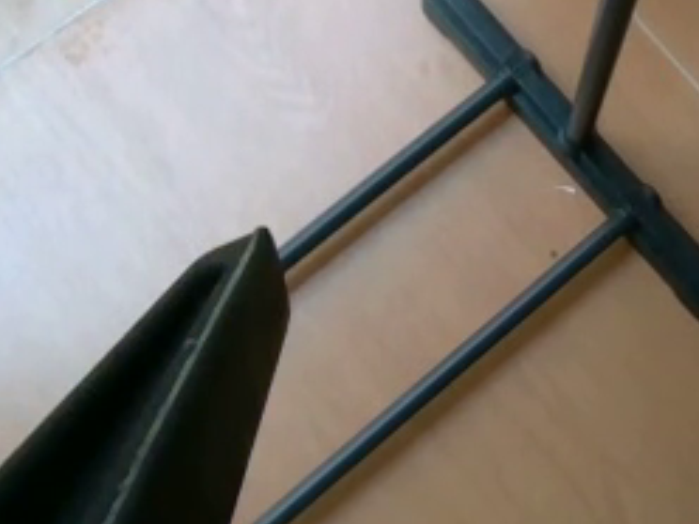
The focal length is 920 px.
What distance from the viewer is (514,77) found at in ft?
2.77

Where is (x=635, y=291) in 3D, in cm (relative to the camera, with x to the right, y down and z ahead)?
(26.0, 2.6, 81.4)

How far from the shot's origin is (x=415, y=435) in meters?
0.82

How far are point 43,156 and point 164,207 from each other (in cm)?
12.1

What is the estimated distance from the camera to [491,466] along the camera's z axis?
804mm

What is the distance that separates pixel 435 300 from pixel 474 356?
0.06 meters

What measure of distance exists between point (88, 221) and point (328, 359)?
25.1cm

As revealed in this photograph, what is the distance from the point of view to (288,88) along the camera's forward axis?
90.4cm

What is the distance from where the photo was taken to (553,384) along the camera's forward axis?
80.9 cm

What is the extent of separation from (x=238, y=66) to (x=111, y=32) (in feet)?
0.40

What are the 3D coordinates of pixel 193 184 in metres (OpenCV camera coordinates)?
(-0.136, -0.070, 0.899)

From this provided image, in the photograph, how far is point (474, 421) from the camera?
815 millimetres

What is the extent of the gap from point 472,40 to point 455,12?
0.03 m

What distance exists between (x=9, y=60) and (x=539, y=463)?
0.61 m

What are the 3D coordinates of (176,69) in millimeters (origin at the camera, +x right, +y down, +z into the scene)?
(-154, -180, 925)

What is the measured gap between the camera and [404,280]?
0.85 m

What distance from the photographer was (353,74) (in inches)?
35.34

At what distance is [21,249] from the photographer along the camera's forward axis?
91.0cm
